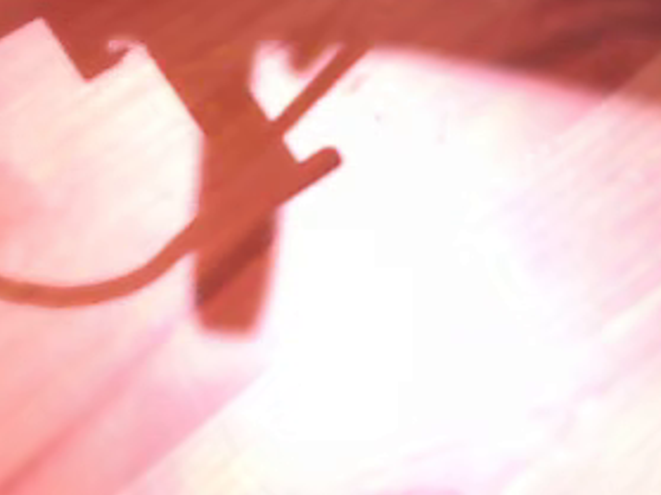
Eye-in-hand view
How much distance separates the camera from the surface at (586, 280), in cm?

20.2cm

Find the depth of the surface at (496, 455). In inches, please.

7.6in

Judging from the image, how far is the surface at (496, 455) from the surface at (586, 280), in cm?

3.8cm

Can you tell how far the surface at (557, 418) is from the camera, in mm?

196mm

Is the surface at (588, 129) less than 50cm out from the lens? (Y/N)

Y

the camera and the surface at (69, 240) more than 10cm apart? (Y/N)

Y

